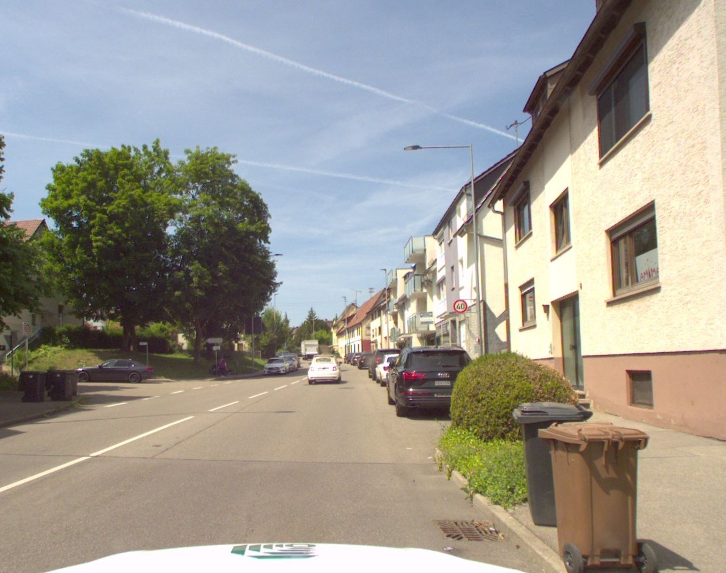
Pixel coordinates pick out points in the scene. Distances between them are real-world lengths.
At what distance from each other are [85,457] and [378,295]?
7339 centimetres

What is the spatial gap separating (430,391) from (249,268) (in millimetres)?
30242

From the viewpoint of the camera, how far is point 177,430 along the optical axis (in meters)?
9.90

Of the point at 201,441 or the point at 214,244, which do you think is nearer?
the point at 201,441

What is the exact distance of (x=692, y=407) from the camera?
27.2 feet

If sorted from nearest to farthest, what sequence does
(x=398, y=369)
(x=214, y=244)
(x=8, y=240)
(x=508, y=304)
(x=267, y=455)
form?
1. (x=267, y=455)
2. (x=398, y=369)
3. (x=8, y=240)
4. (x=508, y=304)
5. (x=214, y=244)

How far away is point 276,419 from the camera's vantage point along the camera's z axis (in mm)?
11854

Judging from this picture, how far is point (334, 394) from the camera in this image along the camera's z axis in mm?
19038

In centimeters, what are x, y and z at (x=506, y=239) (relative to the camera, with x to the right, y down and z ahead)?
(485, -154, 2012)

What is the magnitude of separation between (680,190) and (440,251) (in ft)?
81.6

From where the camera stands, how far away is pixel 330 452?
7873 mm

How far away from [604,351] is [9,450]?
11.4 metres

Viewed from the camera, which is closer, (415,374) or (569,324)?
(415,374)

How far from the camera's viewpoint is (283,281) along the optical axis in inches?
1952

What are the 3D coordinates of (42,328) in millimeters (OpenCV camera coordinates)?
(-24564, 2971, 35947)

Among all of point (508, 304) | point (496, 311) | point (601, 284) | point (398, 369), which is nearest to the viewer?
point (601, 284)

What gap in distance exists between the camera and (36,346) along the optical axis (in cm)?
3483

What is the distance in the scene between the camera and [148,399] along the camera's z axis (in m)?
18.1

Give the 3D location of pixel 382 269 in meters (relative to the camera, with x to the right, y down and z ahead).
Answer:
(1.51, -1.68, 57.24)

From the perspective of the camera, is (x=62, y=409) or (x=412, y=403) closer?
(x=412, y=403)

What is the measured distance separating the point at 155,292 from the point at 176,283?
1795 millimetres

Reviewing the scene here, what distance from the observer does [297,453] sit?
7.78m

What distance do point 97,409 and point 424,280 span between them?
91.1ft
